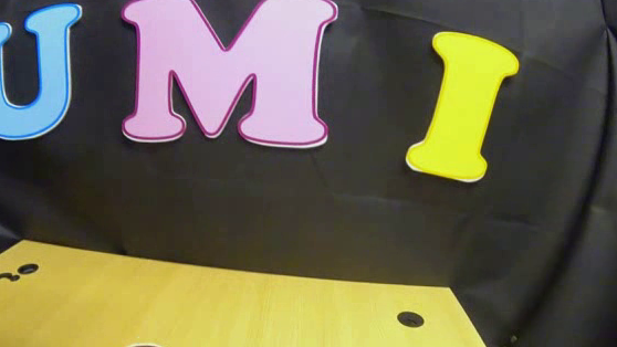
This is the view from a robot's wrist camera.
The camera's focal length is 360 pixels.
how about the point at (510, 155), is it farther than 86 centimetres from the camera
no
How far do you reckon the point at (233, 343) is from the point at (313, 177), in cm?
35 centimetres
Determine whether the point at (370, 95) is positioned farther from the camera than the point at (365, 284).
no
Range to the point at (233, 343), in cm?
47 centimetres
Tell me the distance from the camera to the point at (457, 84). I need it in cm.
59 centimetres
